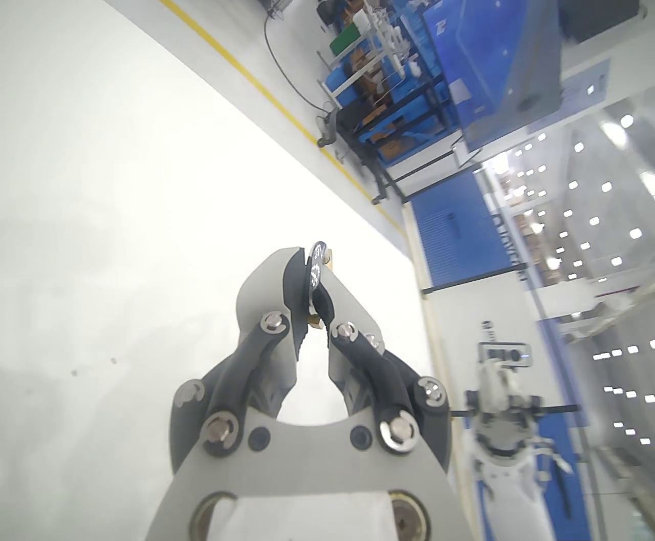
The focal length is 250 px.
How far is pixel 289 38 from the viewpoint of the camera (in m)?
2.397

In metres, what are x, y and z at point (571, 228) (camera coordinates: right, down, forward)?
(3.823, -0.636, 3.438)

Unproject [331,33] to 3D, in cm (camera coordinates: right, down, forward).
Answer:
(23.6, -405.1, 396.1)

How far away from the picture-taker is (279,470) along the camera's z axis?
2.17 inches

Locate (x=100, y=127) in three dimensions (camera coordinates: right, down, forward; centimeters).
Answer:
(-19.1, -12.5, 20.0)

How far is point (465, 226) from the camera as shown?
2993mm

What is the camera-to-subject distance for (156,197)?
226 millimetres

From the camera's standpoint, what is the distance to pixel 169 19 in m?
1.178

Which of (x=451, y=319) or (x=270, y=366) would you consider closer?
(x=270, y=366)

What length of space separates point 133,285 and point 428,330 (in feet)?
10.208

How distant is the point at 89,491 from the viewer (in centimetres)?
14.0

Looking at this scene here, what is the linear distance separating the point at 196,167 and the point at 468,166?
3759 mm

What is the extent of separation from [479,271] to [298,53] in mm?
3107

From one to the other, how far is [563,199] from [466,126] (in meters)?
2.764

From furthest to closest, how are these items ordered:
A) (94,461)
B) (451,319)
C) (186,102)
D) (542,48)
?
(451,319) → (542,48) → (186,102) → (94,461)

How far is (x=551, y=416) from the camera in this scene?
2135 millimetres

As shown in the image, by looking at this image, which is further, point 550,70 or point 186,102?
point 550,70

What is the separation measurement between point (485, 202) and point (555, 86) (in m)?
1.344

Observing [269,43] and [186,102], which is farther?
[269,43]

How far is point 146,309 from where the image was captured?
197 mm

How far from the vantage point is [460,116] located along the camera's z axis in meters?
2.116

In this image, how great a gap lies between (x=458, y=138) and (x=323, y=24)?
3.010 meters

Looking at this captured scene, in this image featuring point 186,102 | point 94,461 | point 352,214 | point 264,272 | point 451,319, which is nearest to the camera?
point 264,272
